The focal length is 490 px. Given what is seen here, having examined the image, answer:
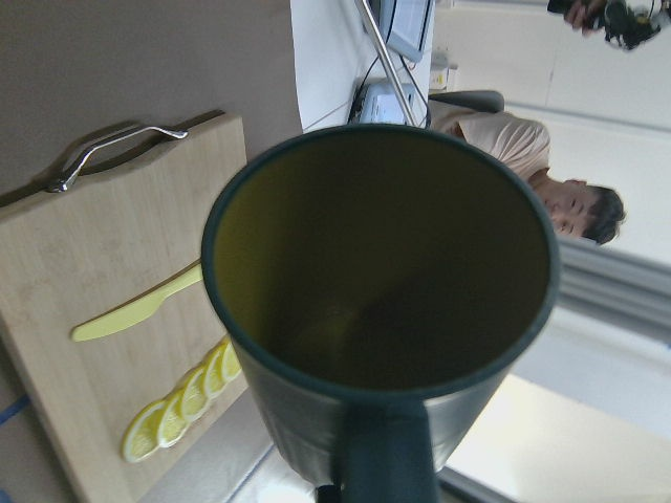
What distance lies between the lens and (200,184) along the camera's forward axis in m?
0.419

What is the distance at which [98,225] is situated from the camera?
34.2cm

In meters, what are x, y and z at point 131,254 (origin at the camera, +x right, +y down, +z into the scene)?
(-0.157, 0.000, 0.376)

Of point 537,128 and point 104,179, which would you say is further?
point 537,128

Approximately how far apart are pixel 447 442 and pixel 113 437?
39.9cm

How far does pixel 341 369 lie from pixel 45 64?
0.879ft

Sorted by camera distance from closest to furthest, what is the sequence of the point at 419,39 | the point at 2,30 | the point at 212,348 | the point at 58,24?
1. the point at 2,30
2. the point at 58,24
3. the point at 212,348
4. the point at 419,39

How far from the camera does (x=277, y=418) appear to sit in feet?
0.328

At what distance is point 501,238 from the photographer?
11.8cm

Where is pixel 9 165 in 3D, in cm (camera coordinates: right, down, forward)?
(-19.6, -5.4, 29.2)

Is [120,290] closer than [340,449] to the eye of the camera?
No

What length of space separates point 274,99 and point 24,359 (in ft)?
1.056

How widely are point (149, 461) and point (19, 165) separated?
30.9 centimetres

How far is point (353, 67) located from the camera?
831 millimetres

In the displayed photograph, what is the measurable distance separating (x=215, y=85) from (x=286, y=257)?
1.089 ft

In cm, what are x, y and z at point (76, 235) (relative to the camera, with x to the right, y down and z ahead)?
(-17.5, -1.3, 32.9)

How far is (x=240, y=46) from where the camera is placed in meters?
0.435

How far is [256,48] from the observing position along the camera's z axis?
1.488 feet

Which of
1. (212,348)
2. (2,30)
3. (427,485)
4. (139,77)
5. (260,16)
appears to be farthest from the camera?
(212,348)

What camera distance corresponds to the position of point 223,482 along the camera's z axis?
2.116 feet

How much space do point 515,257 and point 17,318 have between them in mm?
316

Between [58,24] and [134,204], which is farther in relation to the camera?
[134,204]

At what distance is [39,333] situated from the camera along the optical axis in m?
0.327
